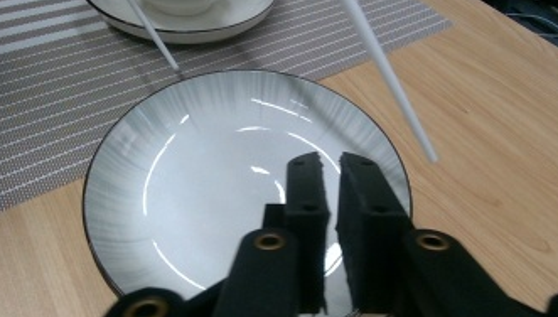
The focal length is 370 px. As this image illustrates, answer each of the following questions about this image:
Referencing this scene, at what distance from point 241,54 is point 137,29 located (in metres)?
0.088

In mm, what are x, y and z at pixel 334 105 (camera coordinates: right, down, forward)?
(39, -37, 253)

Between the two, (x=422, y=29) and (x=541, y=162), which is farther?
(x=422, y=29)

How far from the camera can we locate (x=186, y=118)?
24.9 centimetres

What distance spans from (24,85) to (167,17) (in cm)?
13.2

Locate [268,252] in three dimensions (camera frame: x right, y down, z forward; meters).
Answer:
(-0.002, 0.017, 0.067)

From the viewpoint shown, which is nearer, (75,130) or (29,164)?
(29,164)

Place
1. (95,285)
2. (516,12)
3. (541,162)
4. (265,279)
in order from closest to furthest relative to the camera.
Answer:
(265,279) → (95,285) → (541,162) → (516,12)

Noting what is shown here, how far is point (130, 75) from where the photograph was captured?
303mm

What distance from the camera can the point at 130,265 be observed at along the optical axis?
0.596 ft

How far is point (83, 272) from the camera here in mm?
203

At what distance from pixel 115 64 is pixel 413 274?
0.308 m

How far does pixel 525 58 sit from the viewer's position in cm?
38.0

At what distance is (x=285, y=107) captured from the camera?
0.867 feet

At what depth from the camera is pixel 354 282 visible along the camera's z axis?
0.079 m

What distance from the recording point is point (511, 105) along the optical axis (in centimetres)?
32.9

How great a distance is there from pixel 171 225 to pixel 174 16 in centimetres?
22.0

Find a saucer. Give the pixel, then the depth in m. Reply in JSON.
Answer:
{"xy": [245, 0], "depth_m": 0.371}
